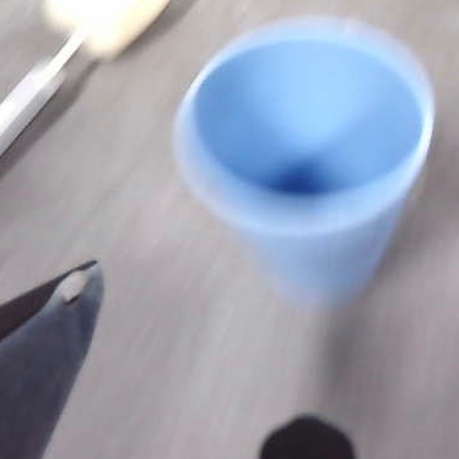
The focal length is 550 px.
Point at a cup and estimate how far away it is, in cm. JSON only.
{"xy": [303, 127], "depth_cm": 22.2}
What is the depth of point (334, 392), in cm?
23.1
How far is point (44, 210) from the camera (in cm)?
29.3
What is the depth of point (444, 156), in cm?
28.9
